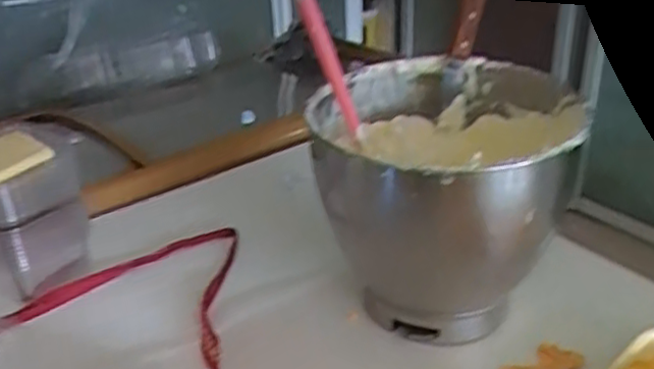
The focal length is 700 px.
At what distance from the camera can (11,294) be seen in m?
0.78

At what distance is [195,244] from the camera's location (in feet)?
2.76

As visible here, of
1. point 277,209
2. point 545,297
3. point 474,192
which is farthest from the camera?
point 277,209

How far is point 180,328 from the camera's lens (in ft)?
2.31

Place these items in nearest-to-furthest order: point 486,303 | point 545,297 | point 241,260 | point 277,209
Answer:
1. point 486,303
2. point 545,297
3. point 241,260
4. point 277,209

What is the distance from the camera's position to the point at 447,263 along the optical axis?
61.3 cm

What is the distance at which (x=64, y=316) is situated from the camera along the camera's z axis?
723mm

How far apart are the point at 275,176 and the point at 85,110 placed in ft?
1.97

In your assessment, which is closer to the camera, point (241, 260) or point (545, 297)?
point (545, 297)

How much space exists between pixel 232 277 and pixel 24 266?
0.22m

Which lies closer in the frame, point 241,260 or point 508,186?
point 508,186

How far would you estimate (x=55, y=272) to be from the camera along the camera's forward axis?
0.77m

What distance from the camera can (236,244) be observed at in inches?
33.68

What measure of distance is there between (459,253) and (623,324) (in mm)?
234

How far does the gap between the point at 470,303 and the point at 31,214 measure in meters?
0.46

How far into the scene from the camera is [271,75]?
66.85 inches

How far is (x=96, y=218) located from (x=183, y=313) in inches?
10.48

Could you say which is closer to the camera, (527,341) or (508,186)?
(508,186)

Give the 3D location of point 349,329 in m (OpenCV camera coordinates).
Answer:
(0.023, 0.145, 0.699)

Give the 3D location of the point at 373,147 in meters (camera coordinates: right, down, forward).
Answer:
(0.044, -0.035, 0.657)

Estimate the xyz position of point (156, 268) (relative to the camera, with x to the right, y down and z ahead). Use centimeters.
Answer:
(-19.6, 9.6, 80.2)

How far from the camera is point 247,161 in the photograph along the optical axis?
1098 millimetres

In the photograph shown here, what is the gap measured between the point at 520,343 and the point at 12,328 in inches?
19.76
